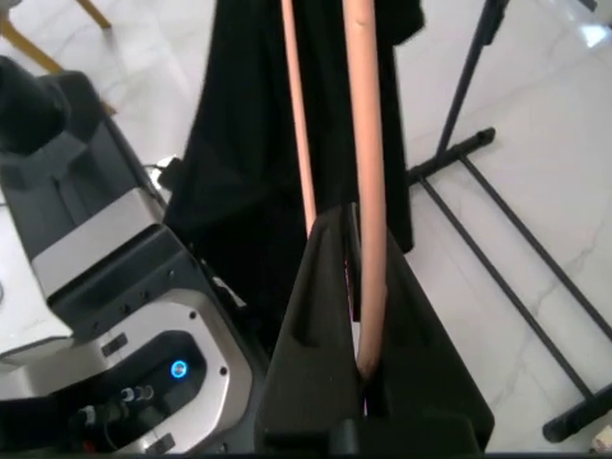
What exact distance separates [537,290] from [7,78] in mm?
1137

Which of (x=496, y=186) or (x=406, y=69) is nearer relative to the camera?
(x=496, y=186)

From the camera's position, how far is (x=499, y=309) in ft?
3.407

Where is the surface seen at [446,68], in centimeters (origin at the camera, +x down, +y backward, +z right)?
(-52.7, -134.3, 45.9)

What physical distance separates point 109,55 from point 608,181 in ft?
5.478

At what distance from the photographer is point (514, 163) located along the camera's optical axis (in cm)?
119.2

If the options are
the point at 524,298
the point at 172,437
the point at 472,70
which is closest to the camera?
the point at 172,437

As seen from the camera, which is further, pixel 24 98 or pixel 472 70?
pixel 472 70

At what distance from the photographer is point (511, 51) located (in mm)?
1346

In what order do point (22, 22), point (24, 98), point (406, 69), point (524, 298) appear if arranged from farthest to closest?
1. point (22, 22)
2. point (406, 69)
3. point (524, 298)
4. point (24, 98)

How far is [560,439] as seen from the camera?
900mm

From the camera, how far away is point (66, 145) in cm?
47.2

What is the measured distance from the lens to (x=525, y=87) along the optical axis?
1291 millimetres

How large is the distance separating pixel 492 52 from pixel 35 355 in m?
1.475

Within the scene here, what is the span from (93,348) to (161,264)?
0.101 m

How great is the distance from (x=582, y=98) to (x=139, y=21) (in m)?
1.537

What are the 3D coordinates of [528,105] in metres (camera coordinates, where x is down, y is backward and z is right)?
(-0.385, -1.265, 0.687)

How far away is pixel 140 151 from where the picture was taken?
52.02 inches

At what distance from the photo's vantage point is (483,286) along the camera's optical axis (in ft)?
3.493

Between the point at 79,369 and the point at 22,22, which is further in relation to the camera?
the point at 22,22

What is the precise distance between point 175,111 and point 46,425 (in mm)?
1201

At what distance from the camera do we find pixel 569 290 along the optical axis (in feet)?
3.404

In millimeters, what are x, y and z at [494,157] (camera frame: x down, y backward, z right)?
(-212, -1206, 551)
